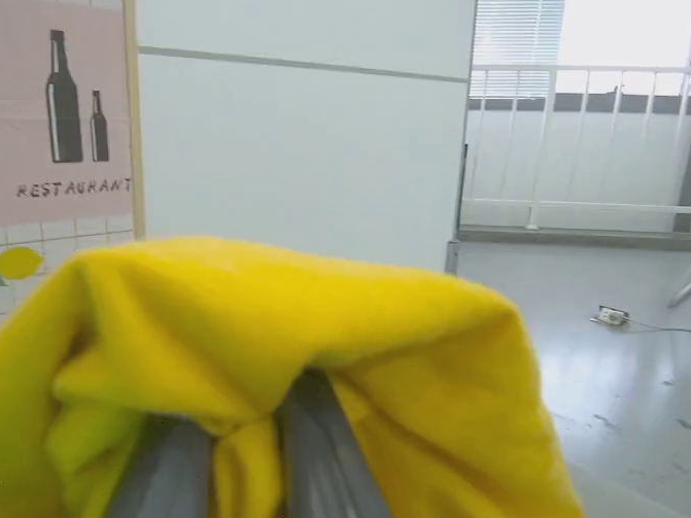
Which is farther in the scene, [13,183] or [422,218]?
[422,218]

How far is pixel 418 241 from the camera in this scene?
159.7cm

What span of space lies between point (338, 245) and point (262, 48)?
0.502 meters

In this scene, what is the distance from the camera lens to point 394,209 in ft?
4.887

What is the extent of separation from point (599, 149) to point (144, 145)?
3.007 meters

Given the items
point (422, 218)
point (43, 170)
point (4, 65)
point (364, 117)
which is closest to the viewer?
point (4, 65)

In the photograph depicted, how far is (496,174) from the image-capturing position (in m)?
3.271

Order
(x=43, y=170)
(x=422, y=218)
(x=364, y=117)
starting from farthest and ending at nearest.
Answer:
(x=422, y=218) → (x=364, y=117) → (x=43, y=170)

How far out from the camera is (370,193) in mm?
1407

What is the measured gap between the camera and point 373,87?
4.347 feet

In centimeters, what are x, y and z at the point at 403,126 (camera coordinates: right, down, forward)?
(14.7, -35.9, 143.5)

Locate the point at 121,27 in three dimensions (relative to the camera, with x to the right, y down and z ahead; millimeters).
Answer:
(-320, -339, 680)

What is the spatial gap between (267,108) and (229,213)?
24.7 centimetres

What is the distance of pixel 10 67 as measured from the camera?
0.591m

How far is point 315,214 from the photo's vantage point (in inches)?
50.58

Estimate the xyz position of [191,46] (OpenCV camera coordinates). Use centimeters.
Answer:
(-30.3, -42.5, 96.5)

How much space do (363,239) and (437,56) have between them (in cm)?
54.2

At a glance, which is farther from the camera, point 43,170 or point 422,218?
point 422,218

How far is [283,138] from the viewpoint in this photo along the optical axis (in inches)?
45.84

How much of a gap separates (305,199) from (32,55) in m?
0.728

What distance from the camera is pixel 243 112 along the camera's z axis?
1073mm

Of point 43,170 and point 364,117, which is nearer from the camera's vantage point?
point 43,170

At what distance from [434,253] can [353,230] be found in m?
0.361
